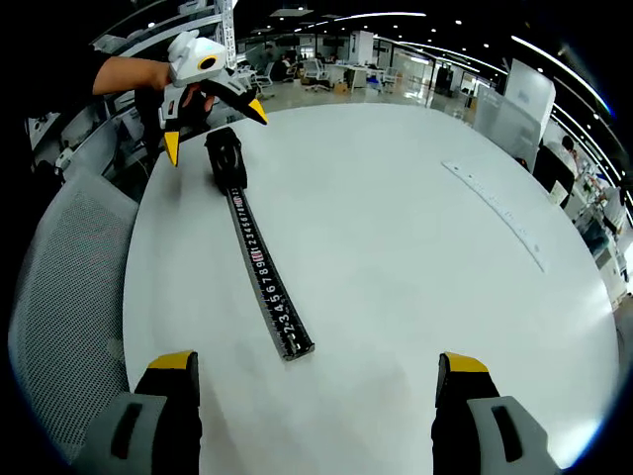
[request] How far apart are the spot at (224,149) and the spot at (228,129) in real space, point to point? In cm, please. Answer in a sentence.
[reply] Taking depth into account, the spot at (224,149) and the spot at (228,129) are 4.9 cm apart.
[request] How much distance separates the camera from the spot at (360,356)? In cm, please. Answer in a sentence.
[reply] From the lens, the spot at (360,356) is about 15.2 cm away.
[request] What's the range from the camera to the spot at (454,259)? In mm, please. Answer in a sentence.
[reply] The depth of the spot at (454,259) is 203 mm.
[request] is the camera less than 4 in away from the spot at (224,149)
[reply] nope
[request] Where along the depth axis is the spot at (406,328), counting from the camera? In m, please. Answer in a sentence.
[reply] In this image, the depth of the spot at (406,328) is roughly 0.164 m.
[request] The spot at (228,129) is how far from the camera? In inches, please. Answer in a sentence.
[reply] From where the picture was taken, the spot at (228,129) is about 10.1 in away.
